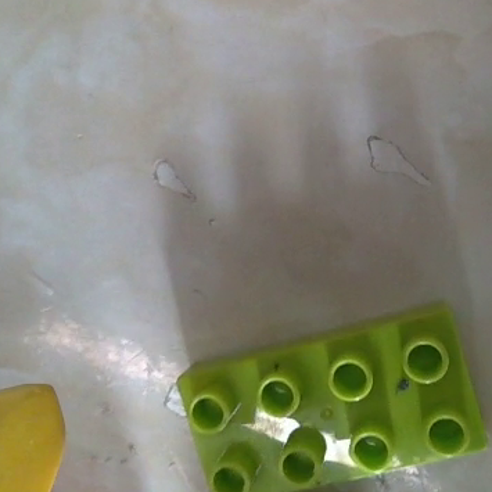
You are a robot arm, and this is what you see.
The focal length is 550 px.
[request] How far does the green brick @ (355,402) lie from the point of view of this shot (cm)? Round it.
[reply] About 12 cm
